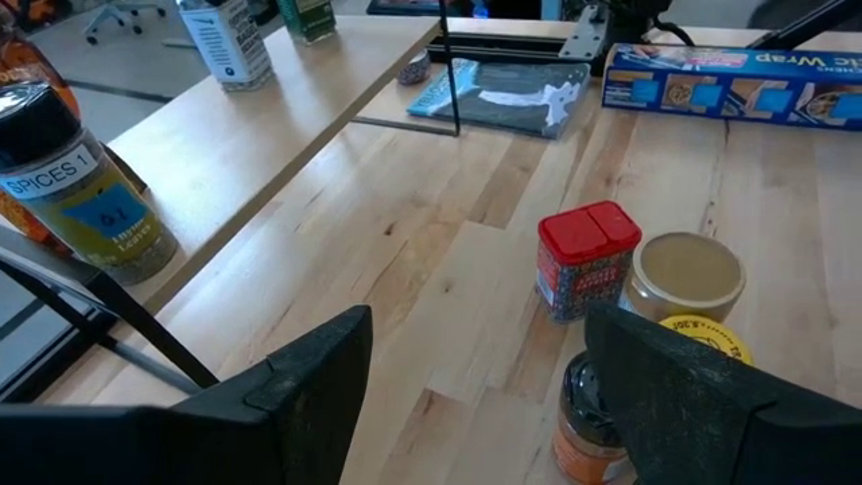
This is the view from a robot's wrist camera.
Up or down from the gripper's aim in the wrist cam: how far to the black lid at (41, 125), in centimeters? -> Jog 4.0 centimeters up.
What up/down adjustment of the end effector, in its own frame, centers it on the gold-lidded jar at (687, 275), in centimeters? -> Shift 4.5 centimeters down.
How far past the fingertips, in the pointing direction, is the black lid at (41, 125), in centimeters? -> 10.0 centimeters along the approach axis.
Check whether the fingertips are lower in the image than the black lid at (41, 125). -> Yes.
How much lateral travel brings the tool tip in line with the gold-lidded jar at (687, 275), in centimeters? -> For the gold-lidded jar at (687, 275): 13.4 centimeters right.
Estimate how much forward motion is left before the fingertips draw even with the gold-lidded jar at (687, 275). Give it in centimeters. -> Roughly 13.2 centimeters ahead of the tips.
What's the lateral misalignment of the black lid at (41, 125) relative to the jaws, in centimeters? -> From here, 18.4 centimeters left.
